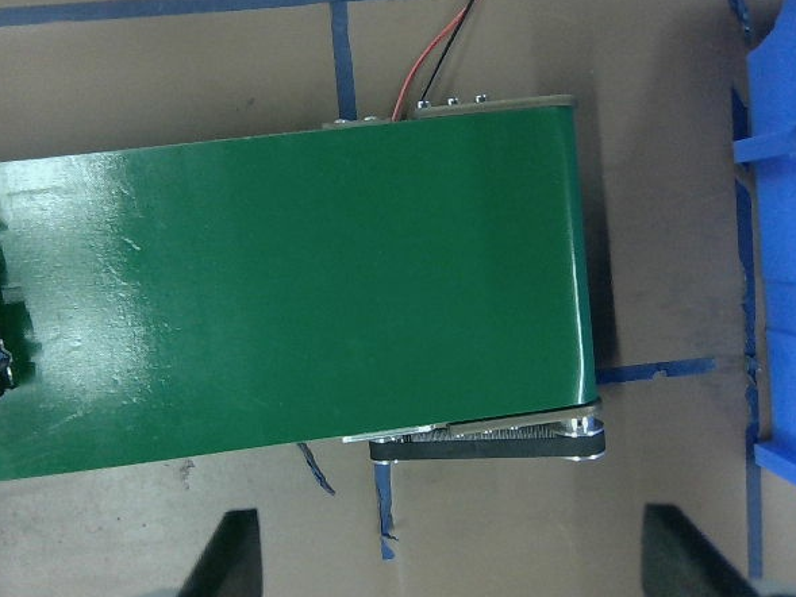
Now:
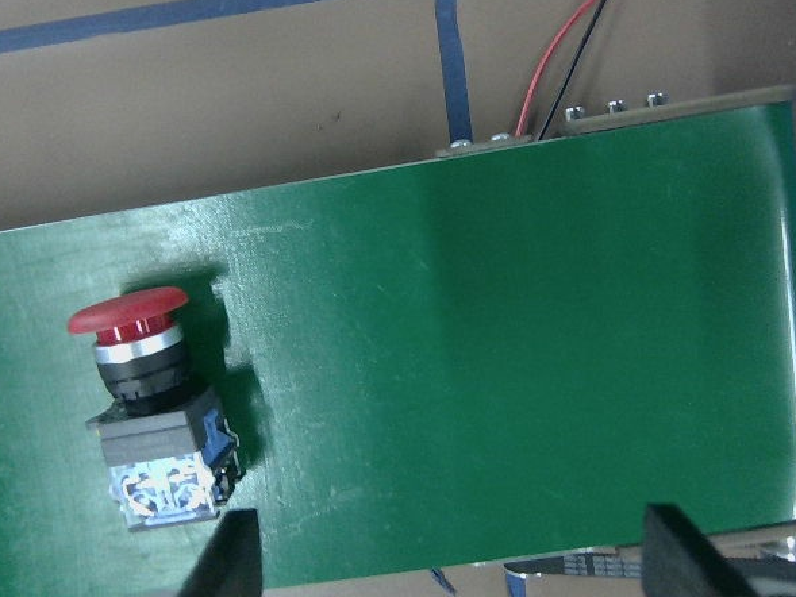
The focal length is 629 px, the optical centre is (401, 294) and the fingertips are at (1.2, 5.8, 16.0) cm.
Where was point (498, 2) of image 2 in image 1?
[380, 23]
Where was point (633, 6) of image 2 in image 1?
[479, 36]
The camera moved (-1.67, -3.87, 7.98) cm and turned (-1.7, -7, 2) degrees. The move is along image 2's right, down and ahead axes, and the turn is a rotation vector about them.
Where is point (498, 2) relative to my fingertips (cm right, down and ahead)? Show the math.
Match in image 1: (380, 23)
Lens distortion: small
With the camera's turn undone = (380, 23) rotated by (1.7, 7, -2) degrees = (447, -1)
Parallax in x = 447 - 498 = -51 px
Pixels from centre = 447 - 401 = 46 px
Depth = (focal length * move right - pixels from centre * move ahead) / parallax = (629 * (-1.67) - 46 * 7.98) / (-51) = (-1050.43 - 367.08) / (-51) = -1417.51 / (-51) = 27.8 cm
Right of the camera = (x - centre x) * depth / focal length = (498 - 401) * 27.8 / 629 = 4.3 cm
Down from the camera = (y - centre y) * depth / focal length = (2 - 294) * 27.8 / 629 = -12.9 cm
From the fingertips = (right, down, depth) - fingertips = (4.3, -12.9, 27.8) - (1.2, 5.8, 16.0) = (3.1, -18.7, 11.8) cm
Between the fingers? no
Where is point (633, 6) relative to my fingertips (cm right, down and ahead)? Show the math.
Match in image 1: (479, 36)
Lens distortion: small
With the camera's turn undone = (479, 36) rotated by (1.7, 7, -2) degrees = (550, 4)
Parallax in x = 550 - 633 = -83 px
Pixels from centre = 550 - 401 = 149 px
Depth = (focal length * move right - pixels from centre * move ahead) / parallax = (629 * (-1.67) - 149 * 7.98) / (-83) = (-1050.43 - 1189.02) / (-83) = -2239.45 / (-83) = 27.0 cm
Right of the camera = (x - centre x) * depth / focal length = (633 - 401) * 27.0 / 629 = 10.0 cm
Down from the camera = (y - centre y) * depth / focal length = (6 - 294) * 27.0 / 629 = -12.4 cm
From the fingertips = (right, down, depth) - fingertips = (10.0, -12.4, 27.0) - (1.2, 5.8, 16.0) = (8.8, -18.2, 11.0) cm
Between the fingers? no
